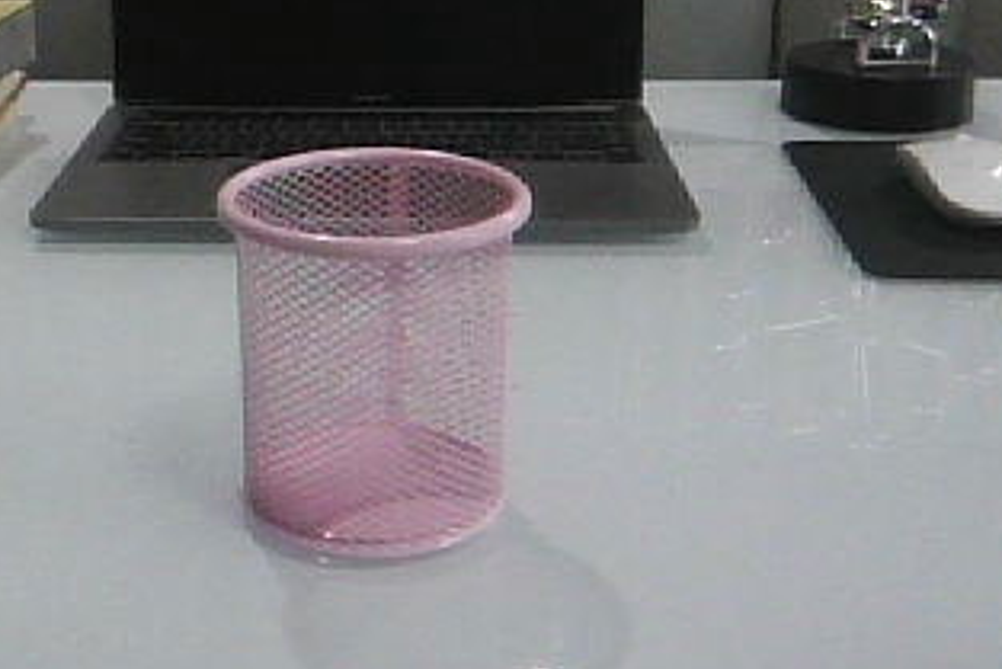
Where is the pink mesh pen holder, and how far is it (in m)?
(376, 283), 0.419 m
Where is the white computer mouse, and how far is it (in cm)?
(977, 177), 70.9 cm
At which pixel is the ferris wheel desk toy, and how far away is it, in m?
(885, 65), 0.884 m
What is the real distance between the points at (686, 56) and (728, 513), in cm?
71.0
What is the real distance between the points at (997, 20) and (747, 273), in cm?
51.3
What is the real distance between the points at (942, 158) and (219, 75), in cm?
39.6
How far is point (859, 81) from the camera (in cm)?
86.7
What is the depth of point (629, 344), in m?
0.608
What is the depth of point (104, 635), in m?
0.427
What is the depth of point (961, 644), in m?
0.420
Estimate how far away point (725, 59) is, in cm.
113.1
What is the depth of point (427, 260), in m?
0.416
